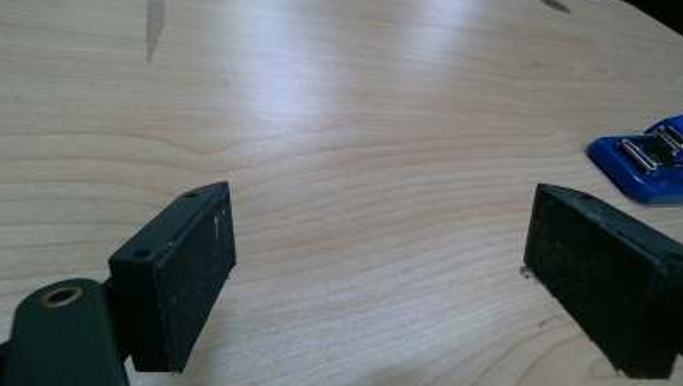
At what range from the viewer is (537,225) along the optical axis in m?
0.09

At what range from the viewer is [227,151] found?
0.510 feet

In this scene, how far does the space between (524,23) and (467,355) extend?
379 millimetres

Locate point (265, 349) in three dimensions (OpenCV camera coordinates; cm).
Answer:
(-2.2, 4.5, 10.7)

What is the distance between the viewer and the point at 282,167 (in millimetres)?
158

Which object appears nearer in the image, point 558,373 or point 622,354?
point 622,354

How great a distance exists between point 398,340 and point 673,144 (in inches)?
7.96

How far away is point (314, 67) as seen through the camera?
0.22 metres

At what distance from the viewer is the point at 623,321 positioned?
6.9 centimetres

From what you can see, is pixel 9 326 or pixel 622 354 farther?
pixel 9 326

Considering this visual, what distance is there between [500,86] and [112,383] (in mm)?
285

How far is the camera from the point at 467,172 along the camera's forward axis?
0.19 meters

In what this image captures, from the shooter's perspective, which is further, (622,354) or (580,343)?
(580,343)

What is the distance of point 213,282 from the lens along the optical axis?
3.39 inches

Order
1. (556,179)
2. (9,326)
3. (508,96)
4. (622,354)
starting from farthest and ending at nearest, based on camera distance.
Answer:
(508,96) > (556,179) > (9,326) > (622,354)

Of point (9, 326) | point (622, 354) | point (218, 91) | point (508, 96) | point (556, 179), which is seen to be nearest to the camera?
point (622, 354)

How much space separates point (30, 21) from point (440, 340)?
0.23 m

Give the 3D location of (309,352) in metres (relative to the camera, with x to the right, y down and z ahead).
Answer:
(-0.009, 0.048, 0.110)

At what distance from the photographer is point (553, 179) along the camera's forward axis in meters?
0.21

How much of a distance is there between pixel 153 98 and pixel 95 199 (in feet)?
0.20

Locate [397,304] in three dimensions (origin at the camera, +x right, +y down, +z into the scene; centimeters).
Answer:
(1.9, 3.9, 12.8)

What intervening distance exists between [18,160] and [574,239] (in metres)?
0.17

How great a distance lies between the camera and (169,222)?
7.5cm
